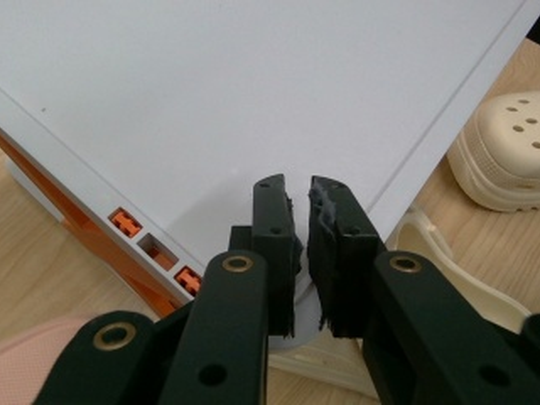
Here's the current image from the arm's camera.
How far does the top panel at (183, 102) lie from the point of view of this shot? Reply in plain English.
That's 11.6 cm.
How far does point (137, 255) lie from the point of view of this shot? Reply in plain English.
That's 8.8 cm.
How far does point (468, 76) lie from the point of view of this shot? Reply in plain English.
That's 14.9 cm.
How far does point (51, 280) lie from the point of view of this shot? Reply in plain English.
That's 25.7 cm.
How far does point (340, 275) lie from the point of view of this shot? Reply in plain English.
That's 8.0 cm.
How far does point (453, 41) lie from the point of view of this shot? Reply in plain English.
That's 16.4 cm.
